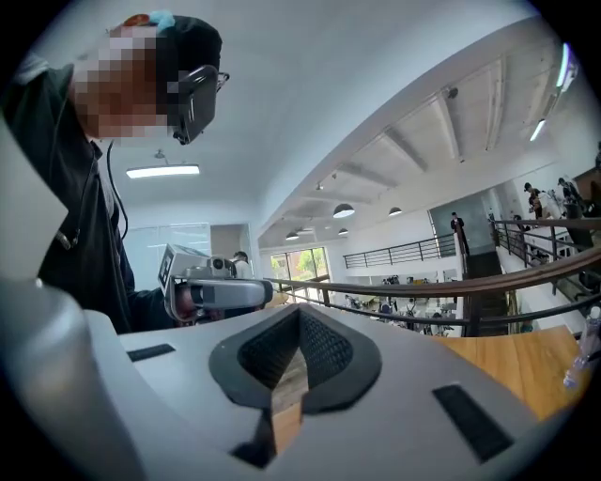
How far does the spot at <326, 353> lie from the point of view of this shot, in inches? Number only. 2.8
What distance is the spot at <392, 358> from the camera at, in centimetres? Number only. 4.8
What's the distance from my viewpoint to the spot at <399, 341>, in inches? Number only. 2.3
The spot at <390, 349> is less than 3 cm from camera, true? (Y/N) N.
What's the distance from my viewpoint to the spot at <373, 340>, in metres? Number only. 0.062
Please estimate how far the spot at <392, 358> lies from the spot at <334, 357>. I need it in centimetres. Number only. 3.2
